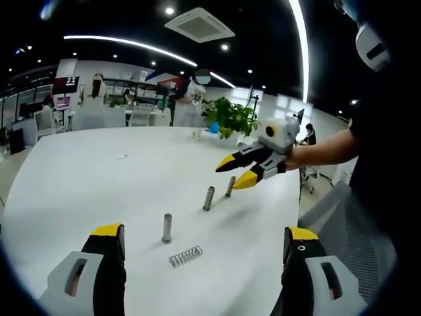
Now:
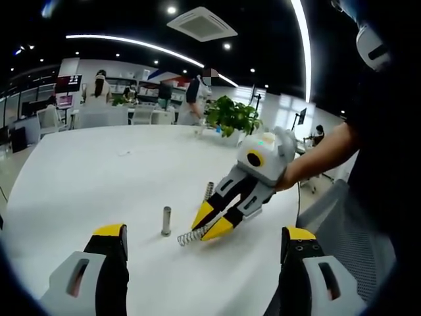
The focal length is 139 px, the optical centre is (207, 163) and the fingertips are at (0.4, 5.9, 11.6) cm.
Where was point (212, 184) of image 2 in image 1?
[212, 188]
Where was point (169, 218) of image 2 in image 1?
[170, 225]
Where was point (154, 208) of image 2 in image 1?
[153, 214]
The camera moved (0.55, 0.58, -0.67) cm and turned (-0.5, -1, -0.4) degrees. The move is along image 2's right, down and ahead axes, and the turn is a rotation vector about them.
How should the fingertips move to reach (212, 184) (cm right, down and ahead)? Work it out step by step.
Same point in image 1: (212, 188)
Lens distortion: small
Corrected for the turn = (212, 188) rotated by (0.5, 1, 0.4) degrees = (214, 187)
Parallax in y = 187 - 184 = 3 px, too small to triangulate
Depth by eye ≈ 28.4 cm
Right of the camera = (x - centre x) · depth / focal length = (212 - 207) · 28.4 / 139 = 1.0 cm
Down from the camera = (y - centre y) · depth / focal length = (184 - 163) · 28.4 / 139 = 4.3 cm
From the fingertips = (right, down, depth) - fingertips = (1.0, 4.3, 28.4) - (0.4, 5.9, 11.6) = (0.6, -1.6, 16.8) cm
Is that point where the fingertips would close? no
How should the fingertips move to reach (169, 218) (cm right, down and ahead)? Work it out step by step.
Same point in image 1: (170, 225)
Lens distortion: small
Corrected for the turn = (170, 225) rotated by (0.5, 1, 0.4) degrees = (172, 223)
Parallax in y = 223 - 218 = 5 px, too small to triangulate
Depth by eye ≈ 18.9 cm
Right of the camera ≈ -5.6 cm
Down from the camera ≈ 8.1 cm
From the fingertips = (right, down, depth) - fingertips = (-5.6, 8.1, 18.9) - (0.4, 5.9, 11.6) = (-6.0, 2.2, 7.3) cm
Is that point where the fingertips would close? no
